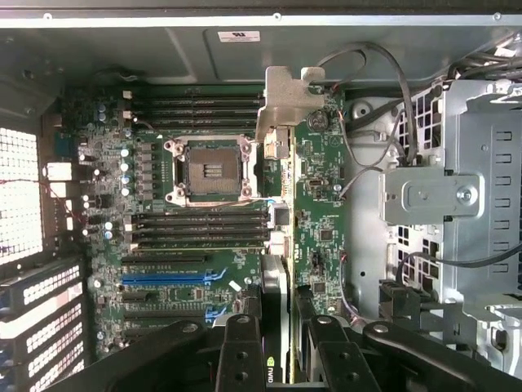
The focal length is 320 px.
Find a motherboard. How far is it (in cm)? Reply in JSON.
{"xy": [188, 202], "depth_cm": 34.5}
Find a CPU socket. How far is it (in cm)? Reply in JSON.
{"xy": [213, 167], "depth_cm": 34.4}
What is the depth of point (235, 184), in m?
0.345
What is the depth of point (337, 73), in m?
0.319
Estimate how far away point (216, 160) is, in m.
0.343
